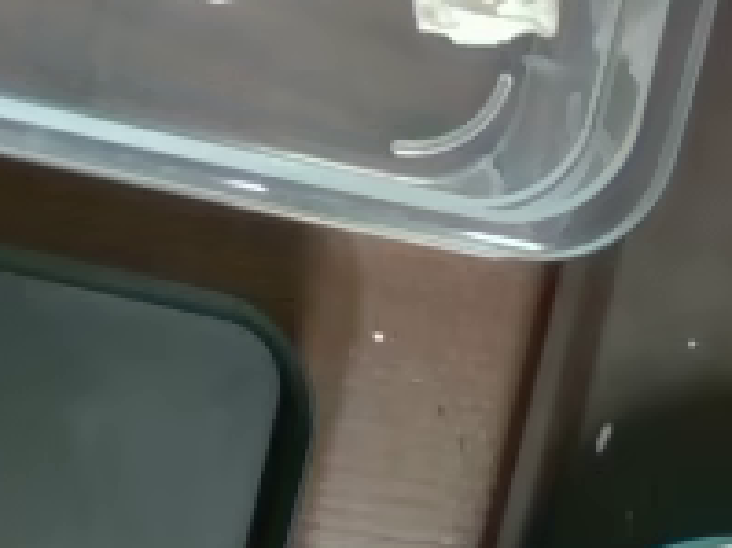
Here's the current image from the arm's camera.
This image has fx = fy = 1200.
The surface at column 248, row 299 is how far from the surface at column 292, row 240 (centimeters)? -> 1.7 cm
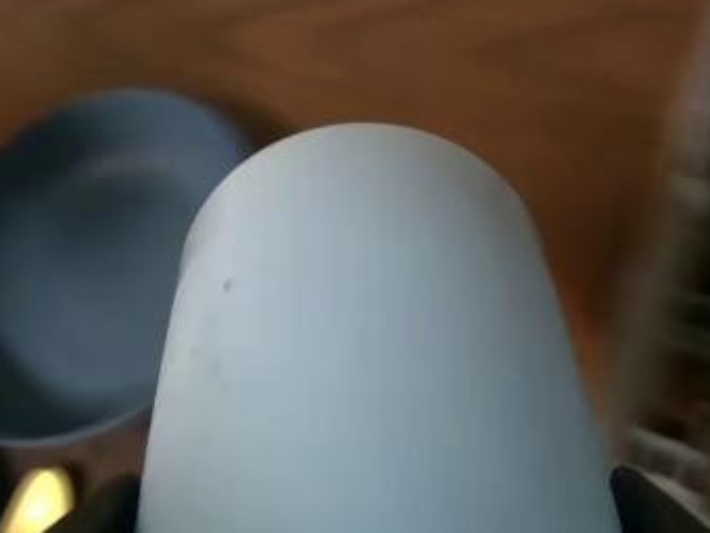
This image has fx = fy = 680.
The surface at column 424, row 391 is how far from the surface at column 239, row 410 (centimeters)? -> 2.2 cm
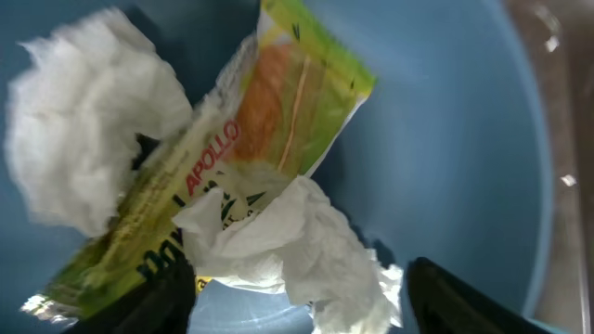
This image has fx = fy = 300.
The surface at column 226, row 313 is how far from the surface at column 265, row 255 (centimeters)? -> 5.2 cm
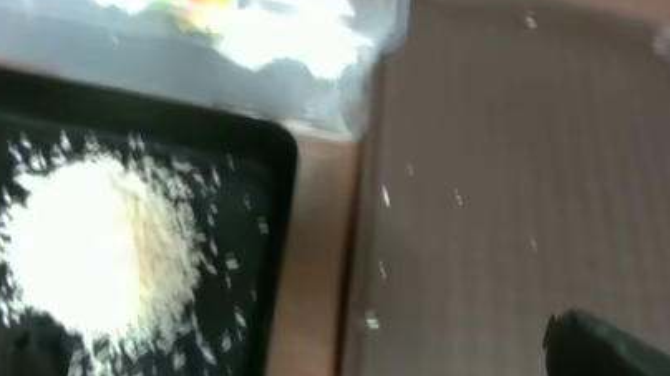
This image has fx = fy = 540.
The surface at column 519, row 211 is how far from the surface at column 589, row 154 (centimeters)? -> 8.6 cm
